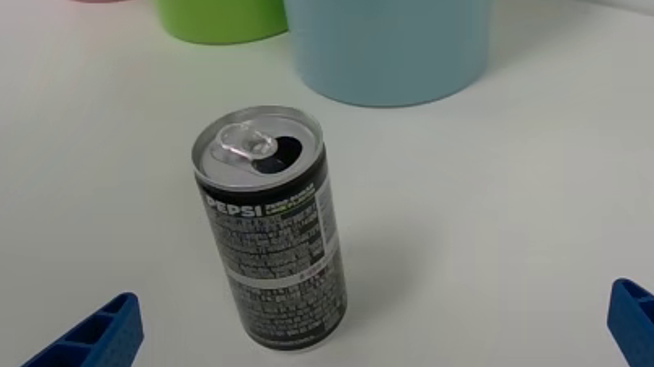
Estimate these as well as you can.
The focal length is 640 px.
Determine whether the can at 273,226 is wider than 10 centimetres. No
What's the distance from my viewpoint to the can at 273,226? Its depth is about 24.3 centimetres.
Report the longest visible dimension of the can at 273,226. Approximately 11.2 centimetres.
